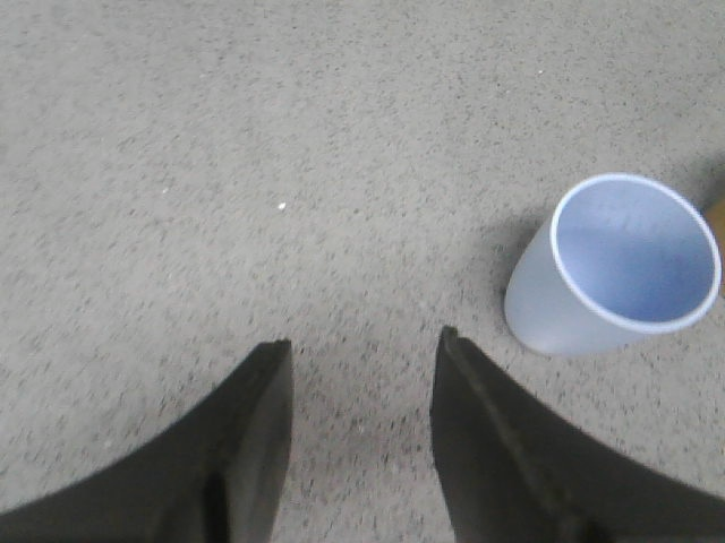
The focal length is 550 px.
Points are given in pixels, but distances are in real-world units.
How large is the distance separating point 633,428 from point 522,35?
0.298 metres

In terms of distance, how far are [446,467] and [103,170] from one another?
12.79 inches

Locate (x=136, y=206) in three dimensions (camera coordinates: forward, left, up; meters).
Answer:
(0.351, 0.143, 0.025)

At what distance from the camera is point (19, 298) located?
0.321m

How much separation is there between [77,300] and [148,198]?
0.075 m

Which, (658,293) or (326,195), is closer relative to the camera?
(658,293)

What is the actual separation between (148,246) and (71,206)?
0.182ft

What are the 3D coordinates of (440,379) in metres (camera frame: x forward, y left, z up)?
(0.113, -0.016, -0.027)

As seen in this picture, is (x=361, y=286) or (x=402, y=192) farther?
(x=402, y=192)

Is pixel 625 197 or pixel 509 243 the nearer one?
pixel 625 197

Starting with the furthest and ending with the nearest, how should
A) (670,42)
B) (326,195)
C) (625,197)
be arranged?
(670,42), (326,195), (625,197)

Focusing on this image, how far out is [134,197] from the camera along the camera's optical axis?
35.3cm

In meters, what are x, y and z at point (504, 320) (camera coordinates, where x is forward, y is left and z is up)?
(0.343, -0.087, -0.046)

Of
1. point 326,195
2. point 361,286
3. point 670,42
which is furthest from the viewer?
point 670,42

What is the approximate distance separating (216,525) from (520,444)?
0.135ft

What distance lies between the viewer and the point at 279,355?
10.8 cm

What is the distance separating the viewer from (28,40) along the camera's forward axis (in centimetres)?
39.5

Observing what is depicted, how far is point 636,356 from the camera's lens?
13.41 inches

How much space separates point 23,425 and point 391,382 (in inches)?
7.76

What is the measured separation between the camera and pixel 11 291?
12.67 inches

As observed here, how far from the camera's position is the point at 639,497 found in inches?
2.48

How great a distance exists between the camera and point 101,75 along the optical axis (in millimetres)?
388

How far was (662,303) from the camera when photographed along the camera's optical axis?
0.888ft
